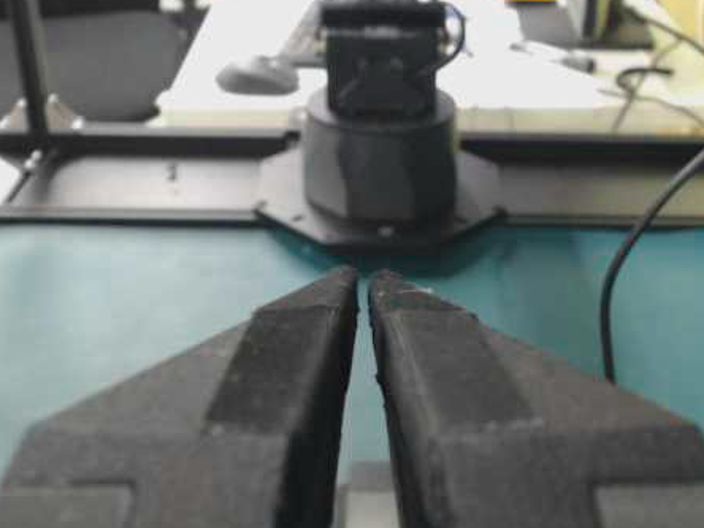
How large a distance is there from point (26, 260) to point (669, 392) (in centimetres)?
46.8

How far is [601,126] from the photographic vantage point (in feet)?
3.597

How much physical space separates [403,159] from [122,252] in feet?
0.754

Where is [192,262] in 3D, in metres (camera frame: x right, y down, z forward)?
(-0.119, -0.001, 0.775)

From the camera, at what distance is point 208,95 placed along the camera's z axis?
3.591 ft

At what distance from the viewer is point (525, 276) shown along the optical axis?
76.6cm

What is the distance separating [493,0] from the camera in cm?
145.0

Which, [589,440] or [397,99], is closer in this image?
[589,440]

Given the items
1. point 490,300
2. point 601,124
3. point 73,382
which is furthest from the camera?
point 601,124

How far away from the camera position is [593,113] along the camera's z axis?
1.089 metres

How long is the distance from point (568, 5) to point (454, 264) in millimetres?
692

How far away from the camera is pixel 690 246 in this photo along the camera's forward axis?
81.8cm

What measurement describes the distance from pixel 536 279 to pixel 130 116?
994mm

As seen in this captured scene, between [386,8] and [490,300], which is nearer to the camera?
[386,8]

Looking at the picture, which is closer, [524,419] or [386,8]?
[524,419]

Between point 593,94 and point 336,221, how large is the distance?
484 mm

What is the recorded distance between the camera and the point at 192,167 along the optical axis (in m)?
0.897

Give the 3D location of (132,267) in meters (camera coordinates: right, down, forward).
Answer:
(-0.162, 0.002, 0.766)

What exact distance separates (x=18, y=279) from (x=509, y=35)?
2.551 ft

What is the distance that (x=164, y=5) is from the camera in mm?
2173

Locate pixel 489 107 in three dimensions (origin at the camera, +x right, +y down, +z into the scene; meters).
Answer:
(0.146, -0.167, 1.089)

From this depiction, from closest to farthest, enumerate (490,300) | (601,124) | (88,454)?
(88,454), (490,300), (601,124)

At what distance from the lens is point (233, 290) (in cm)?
74.0
